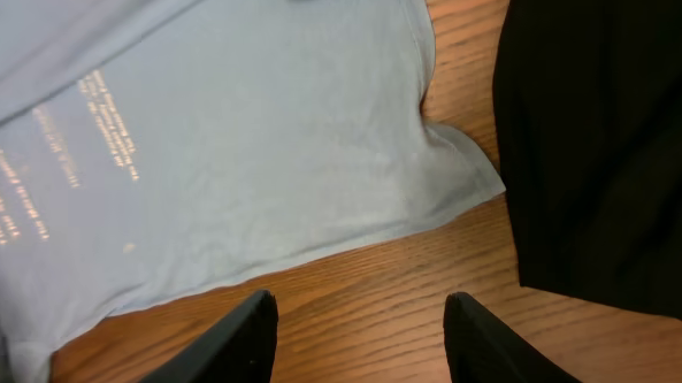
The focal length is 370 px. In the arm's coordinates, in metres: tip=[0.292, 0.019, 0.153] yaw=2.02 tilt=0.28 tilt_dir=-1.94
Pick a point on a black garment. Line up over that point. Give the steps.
Black garment: at (611, 84)
Going straight down, the gripper lands at: (407, 173)
Error right in the picture ≈ 0.114 m
Error up in the picture ≈ 0.059 m
Picture right, in the arm's axes = (cos(yaw), sin(yaw)) = (cos(2.02), sin(2.02)) = (-0.434, 0.901)
Picture up, in the arm's axes = (-sin(yaw), cos(yaw)) = (-0.901, -0.434)
Move = error right × picture right + error up × picture up = 0.114 × (-0.434, 0.901) + 0.059 × (-0.901, -0.434) = (-0.103, 0.077) m
New position = tip + move = (0.292, 0.019) + (-0.103, 0.077) = (0.189, 0.096) m
Length of the move = √((-0.103)² + 0.077²) = 0.129 m
Already lined up (within 0.02 m)? 0.129 ≥ 0.02, so no
